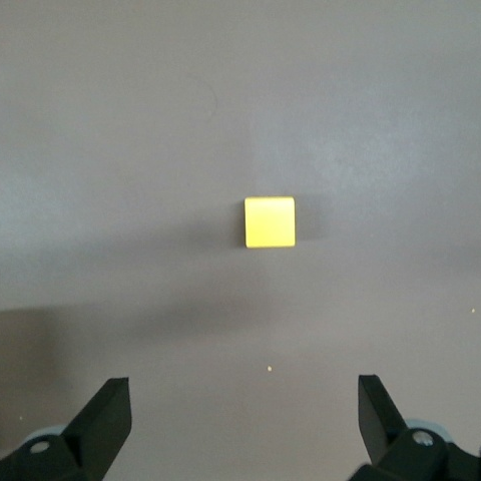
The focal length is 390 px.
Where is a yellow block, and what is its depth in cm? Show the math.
Pixel: (269, 214)
Opposite edges: (269, 197), (271, 247)
Span in the image = √((271 - 269)² + (247 - 197)²) = 50 px
True span ≈ 4.9 cm
Distance from the camera = focal length × true span / span in the image = 390 × 4.9 / 50 = 38.2 cm
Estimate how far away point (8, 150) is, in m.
0.43
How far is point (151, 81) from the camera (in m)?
0.42
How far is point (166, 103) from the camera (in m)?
0.43
